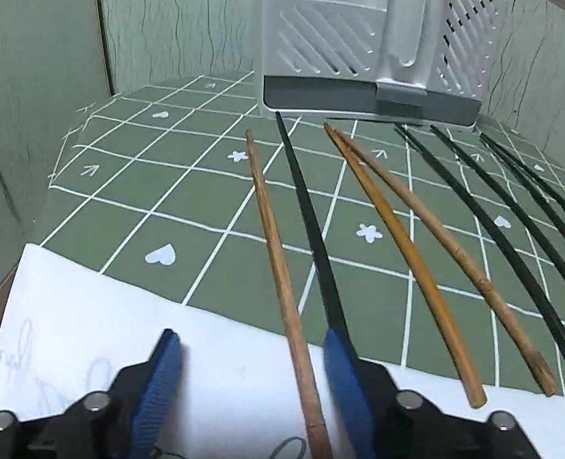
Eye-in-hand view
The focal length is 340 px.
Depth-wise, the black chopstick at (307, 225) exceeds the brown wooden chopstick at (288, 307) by 0.042 m.
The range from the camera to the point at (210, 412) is 0.104 m.
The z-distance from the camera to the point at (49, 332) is 0.119 m.
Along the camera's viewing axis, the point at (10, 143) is 0.523 m out.
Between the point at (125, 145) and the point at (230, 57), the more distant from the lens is the point at (230, 57).
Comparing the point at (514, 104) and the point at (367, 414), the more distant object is the point at (514, 104).
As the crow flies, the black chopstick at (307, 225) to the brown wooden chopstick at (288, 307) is 0.056 m.
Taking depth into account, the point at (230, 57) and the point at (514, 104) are 0.706 m apart.
